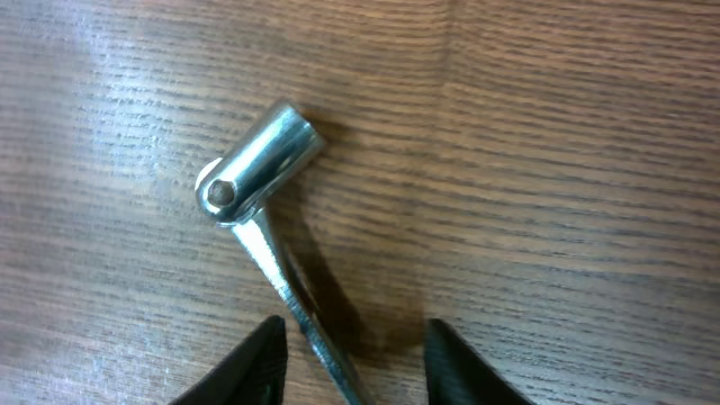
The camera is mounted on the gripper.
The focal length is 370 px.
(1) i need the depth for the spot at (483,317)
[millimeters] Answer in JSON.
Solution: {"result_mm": 101}
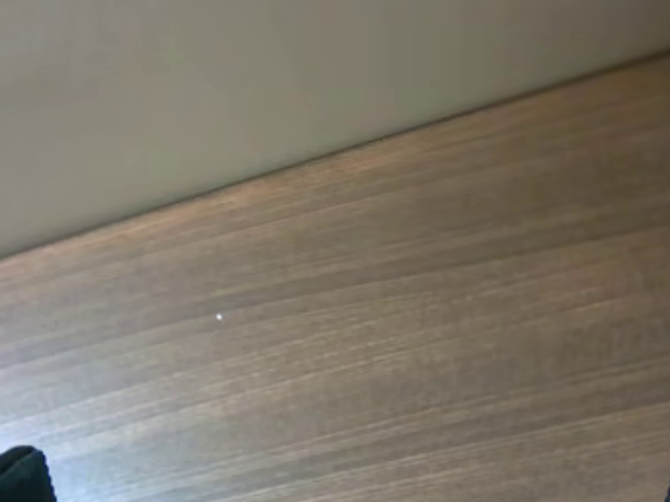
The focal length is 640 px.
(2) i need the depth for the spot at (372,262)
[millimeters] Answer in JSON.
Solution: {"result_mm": 476}
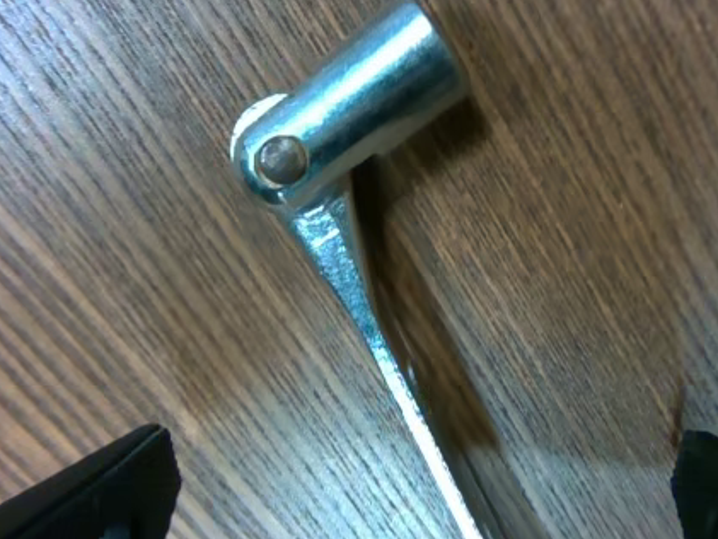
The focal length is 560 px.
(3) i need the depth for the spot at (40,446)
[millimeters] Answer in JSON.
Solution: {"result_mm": 118}
